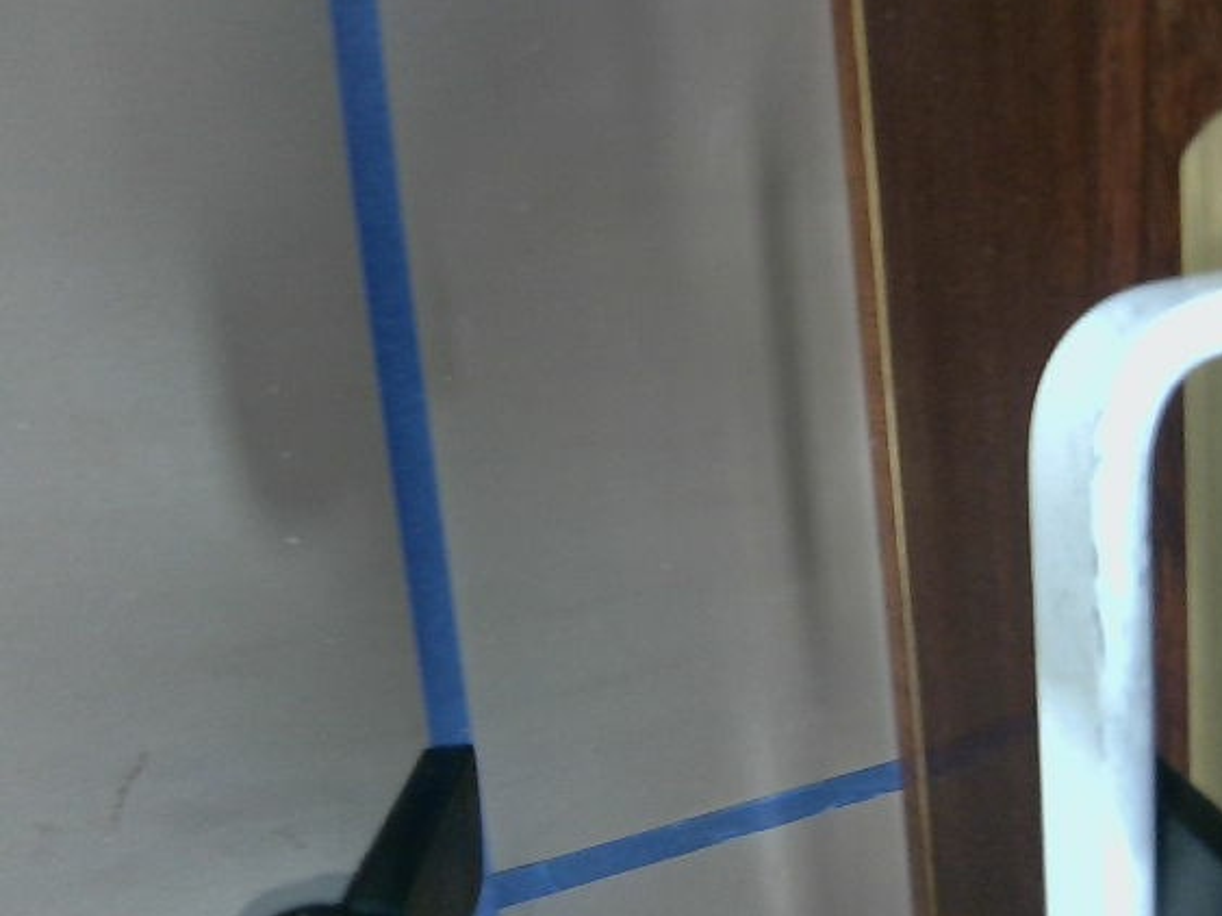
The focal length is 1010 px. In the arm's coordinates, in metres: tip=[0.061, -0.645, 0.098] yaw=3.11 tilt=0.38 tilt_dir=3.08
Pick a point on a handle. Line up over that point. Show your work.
Handle: pixel (1095, 591)
Going straight down, the gripper lands at: (601, 582)
Gap right in the picture: about 0.023 m
Gap up in the picture: about 0.038 m
Picture right, in the arm's axes = (cos(yaw), sin(yaw)) = (cos(3.11), sin(3.11)) = (-1.000, 0.032)
Picture up, in the arm's axes = (-sin(yaw), cos(yaw)) = (-0.032, -1.000)
Move = gap right * picture right + gap up * picture up = 0.023 * (-1.000, 0.032) + 0.038 * (-0.032, -1.000) = (-0.024, -0.037) m
New position = tip + move = (0.061, -0.645) + (-0.024, -0.037) = (0.037, -0.682) m
Length of the move = sqrt((-0.024)^2 + (-0.037)^2) = 0.044 m
Lined up before moving (within 0.02 m)? 0.044 >= 0.02, so no
